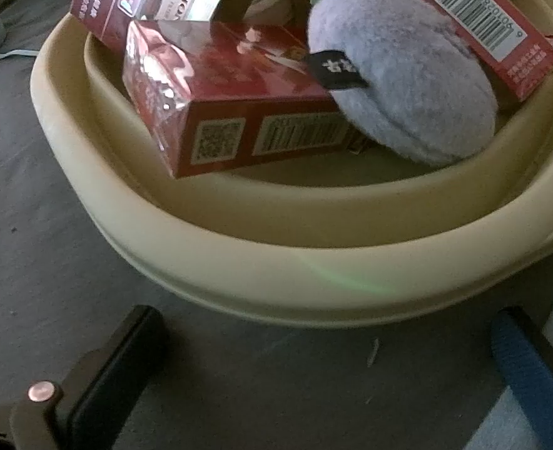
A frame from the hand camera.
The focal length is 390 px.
**the depth at the spot at (x=67, y=354)? Use mm. Leave out the unit.**
106

**How distant is the spot at (x=30, y=334) from the spot at (x=46, y=296)? Use mm. Leave out the unit.**
15

**How far away from the viewer does the spot at (x=30, y=334) sit? Use mm. Leave out the unit.**
109

**Looking at this photo, what's the depth of the spot at (x=23, y=217)? Use mm. Leave out the unit.**
138

**Is distance camera to the spot at (x=46, y=296) smaller than 80 millimeters?**
no

**From the camera, how far is the spot at (x=30, y=263)? Use mm. Leave out the unit.**
125

**Range to the spot at (x=87, y=232)? Use mm. Leave out the unit.**
131

